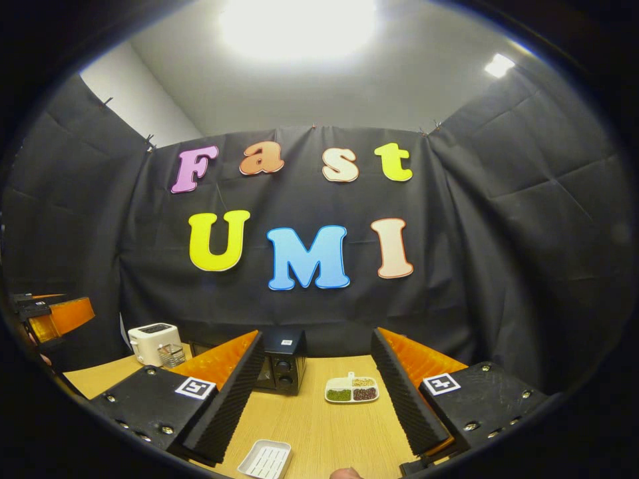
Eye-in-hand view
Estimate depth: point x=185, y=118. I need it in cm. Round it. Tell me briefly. Looking through the camera, point x=185, y=118 is about 177 centimeters away.
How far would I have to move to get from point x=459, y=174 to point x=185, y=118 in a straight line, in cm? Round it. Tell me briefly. The straight-line distance between point x=459, y=174 and point x=185, y=118 is 277 centimeters.
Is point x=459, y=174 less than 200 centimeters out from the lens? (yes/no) yes
